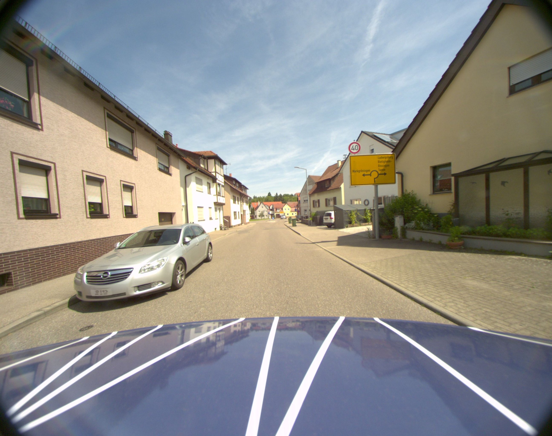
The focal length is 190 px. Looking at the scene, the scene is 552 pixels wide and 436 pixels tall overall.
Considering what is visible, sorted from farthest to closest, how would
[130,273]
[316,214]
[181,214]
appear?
1. [316,214]
2. [181,214]
3. [130,273]

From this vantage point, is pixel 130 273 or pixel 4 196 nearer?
pixel 130 273

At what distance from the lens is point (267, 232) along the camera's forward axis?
66.1ft

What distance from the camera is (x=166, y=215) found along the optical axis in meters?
12.8

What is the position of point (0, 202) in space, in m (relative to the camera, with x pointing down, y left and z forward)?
(-0.39, 6.19, 4.33)

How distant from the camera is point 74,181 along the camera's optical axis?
20.2ft

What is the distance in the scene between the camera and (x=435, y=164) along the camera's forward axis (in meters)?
8.65

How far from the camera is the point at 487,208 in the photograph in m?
6.34

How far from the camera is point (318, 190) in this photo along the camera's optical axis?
33718 mm

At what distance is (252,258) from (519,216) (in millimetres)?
9333

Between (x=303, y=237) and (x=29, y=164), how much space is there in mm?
12562

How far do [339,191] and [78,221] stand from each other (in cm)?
2714

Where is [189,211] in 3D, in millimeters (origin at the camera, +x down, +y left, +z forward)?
(-780, 8013, 17642)

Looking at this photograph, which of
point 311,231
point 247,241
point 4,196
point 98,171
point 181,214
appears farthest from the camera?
point 311,231

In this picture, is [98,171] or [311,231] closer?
[98,171]

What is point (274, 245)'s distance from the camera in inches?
436

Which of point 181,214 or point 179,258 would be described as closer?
point 179,258

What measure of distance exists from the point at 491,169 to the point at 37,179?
47.1 ft

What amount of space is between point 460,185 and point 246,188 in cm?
4165

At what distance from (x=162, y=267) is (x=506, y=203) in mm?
10343

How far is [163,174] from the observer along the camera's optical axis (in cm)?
1172

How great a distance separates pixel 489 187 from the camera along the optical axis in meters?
6.89

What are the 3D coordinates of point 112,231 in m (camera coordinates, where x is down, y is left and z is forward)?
(0.45, 6.44, 7.60)
